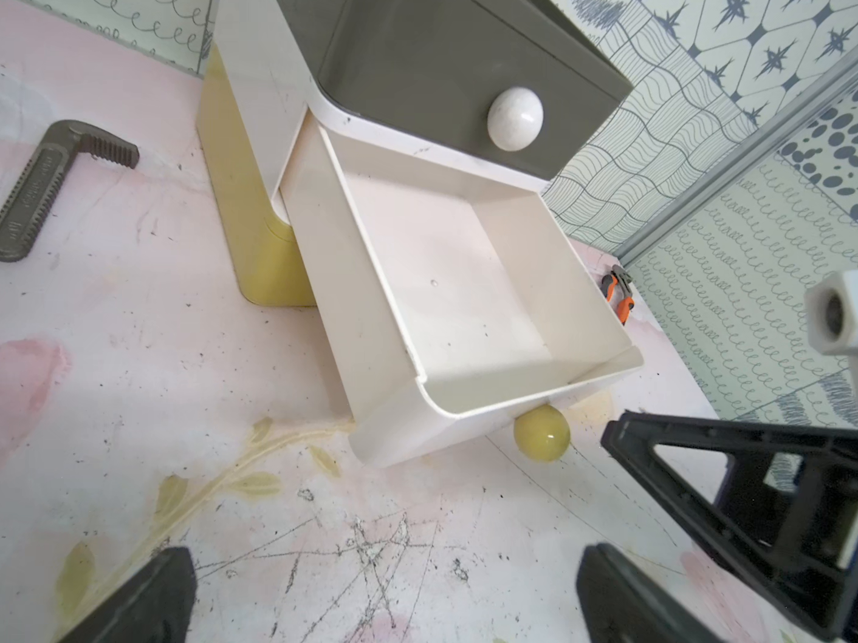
Kindly provide the distance between the white knob near x=518, y=110 and the drawer near x=473, y=328. Use centimeters. Roughly 12.3 cm.
Camera distance of the drawer near x=473, y=328? Use centimeters. Roughly 27.8 cm.
How wide must the gripper open to fit around the white knob? Use centimeters. Roughly 2.8 cm.
